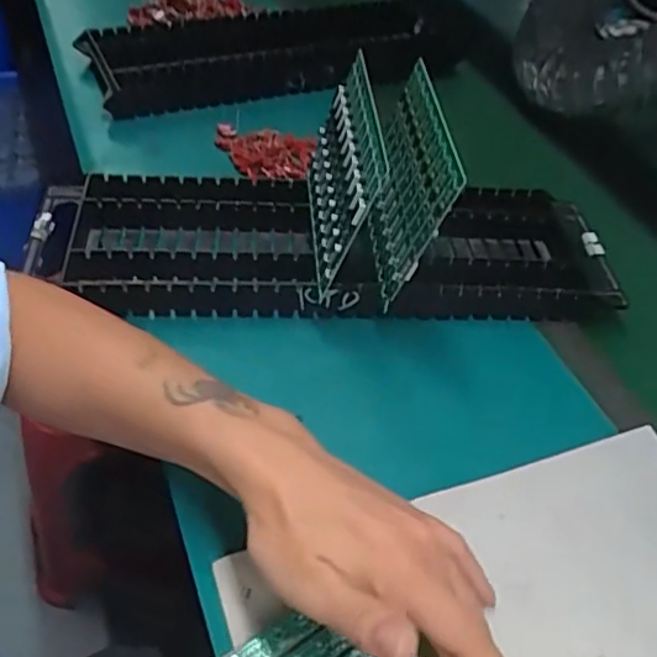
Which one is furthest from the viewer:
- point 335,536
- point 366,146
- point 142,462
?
point 142,462

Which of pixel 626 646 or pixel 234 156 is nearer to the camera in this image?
pixel 626 646

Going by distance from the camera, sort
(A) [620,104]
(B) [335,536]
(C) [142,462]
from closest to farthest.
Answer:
(B) [335,536] → (A) [620,104] → (C) [142,462]

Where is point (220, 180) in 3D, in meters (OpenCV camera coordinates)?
(-0.089, -0.122, 0.575)

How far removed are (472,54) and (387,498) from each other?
0.574m

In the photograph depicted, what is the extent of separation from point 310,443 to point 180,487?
0.338 feet

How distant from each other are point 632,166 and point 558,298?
0.310m

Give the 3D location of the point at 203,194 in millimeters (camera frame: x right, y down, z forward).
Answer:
(-103, -110, 569)

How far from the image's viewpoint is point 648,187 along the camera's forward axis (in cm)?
75.3

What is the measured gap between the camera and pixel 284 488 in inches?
13.20

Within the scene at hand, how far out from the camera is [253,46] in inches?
28.99

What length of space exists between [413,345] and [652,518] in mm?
193

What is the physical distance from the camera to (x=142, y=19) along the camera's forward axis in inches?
31.20

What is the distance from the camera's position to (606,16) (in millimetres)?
867

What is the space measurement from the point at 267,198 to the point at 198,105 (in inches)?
8.02

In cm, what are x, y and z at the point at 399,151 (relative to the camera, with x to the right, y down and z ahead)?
(5.4, -13.5, 52.9)

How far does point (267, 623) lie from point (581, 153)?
25.07 inches

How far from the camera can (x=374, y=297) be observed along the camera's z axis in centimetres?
51.6

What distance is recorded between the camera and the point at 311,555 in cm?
31.4

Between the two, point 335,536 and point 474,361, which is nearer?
point 335,536

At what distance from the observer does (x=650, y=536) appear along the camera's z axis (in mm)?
430

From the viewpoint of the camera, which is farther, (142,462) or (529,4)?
(142,462)

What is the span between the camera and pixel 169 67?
0.724m
